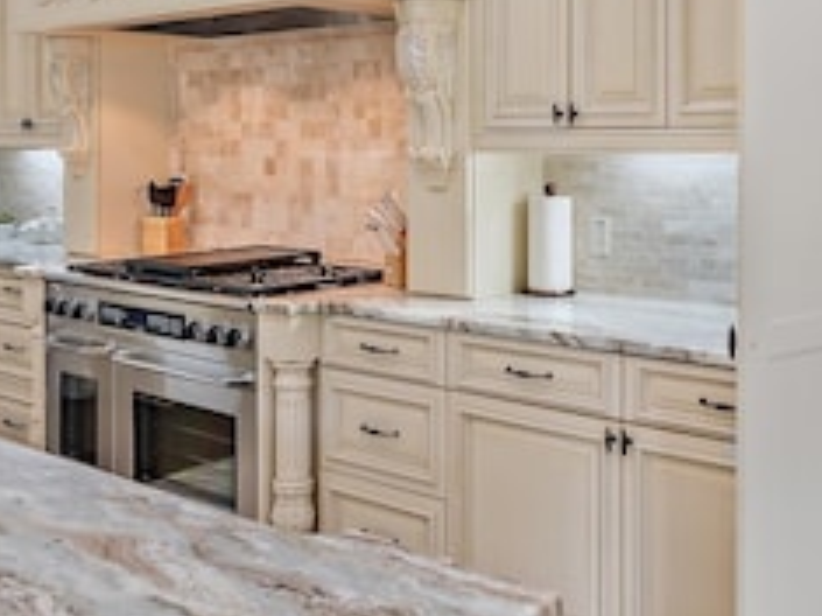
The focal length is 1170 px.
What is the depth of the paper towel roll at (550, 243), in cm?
344.9
